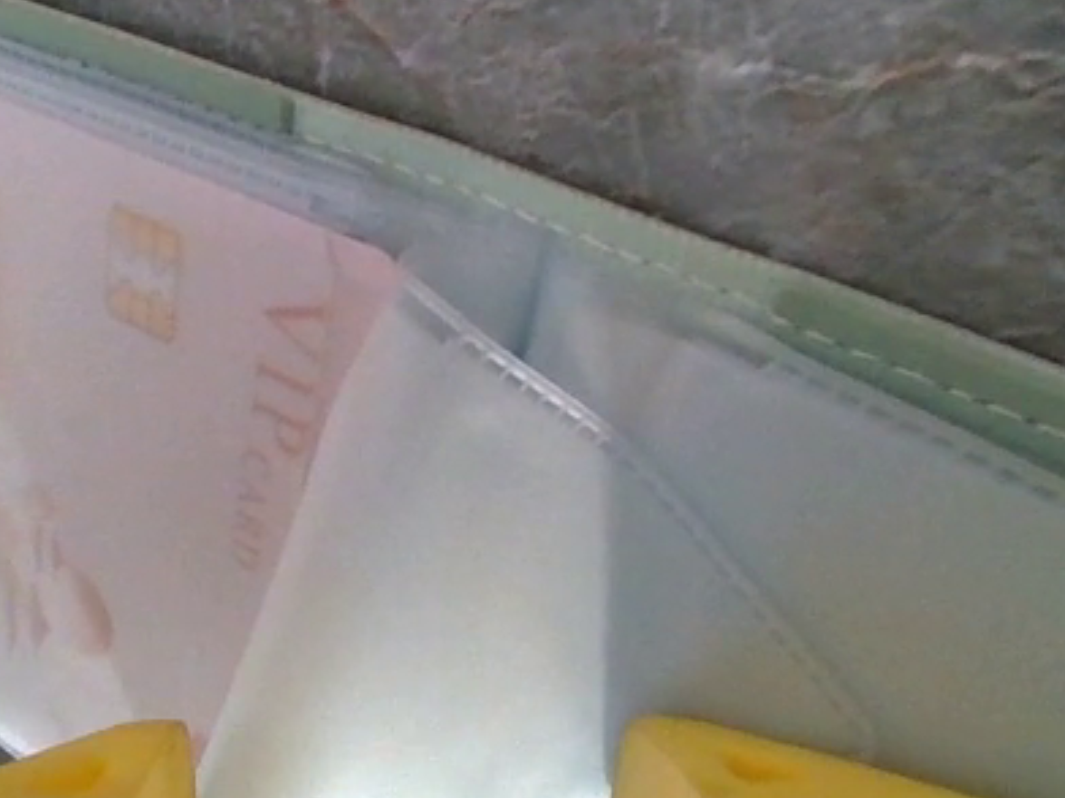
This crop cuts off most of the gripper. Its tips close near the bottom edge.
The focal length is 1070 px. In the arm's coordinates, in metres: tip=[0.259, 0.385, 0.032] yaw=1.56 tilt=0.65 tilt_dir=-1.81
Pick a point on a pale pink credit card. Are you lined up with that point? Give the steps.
Pale pink credit card: at (153, 329)
Spot straight below the gripper: (452, 724)
Offset right in the image ≈ -0.032 m
Offset up in the image ≈ 0.035 m
Image right, in the arm's axes = (cos(yaw), sin(yaw)) = (cos(1.56), sin(1.56)) = (0.011, 1.000)
Image up, in the arm's axes = (-sin(yaw), cos(yaw)) = (-1.000, 0.011)
Move = offset right · image right + offset up · image up = -0.032 · (0.011, 1.000) + 0.035 · (-1.000, 0.011) = (-0.035, -0.032) m
Goal = tip + move = (0.259, 0.385) + (-0.035, -0.032) = (0.224, 0.353) m
Distance to move = √((-0.035)² + (-0.032)²) = 0.047 m
Lined up (within 0.02 m)? 0.047 ≥ 0.02, so no
